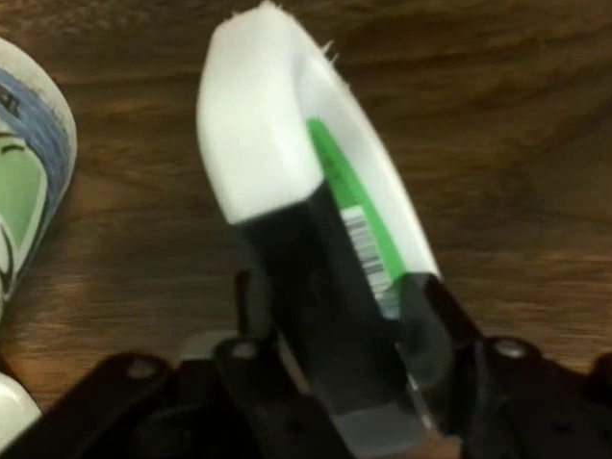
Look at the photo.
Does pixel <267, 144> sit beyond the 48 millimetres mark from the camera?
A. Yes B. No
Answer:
A.
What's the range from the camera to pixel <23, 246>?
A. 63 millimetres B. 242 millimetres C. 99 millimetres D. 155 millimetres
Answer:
D.
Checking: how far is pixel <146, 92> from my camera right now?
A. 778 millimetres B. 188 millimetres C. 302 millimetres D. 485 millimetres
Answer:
B.
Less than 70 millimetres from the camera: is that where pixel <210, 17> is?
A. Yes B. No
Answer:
B.
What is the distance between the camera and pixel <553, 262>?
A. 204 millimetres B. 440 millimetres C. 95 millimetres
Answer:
A.
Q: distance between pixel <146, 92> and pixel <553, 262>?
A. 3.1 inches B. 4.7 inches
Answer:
B.
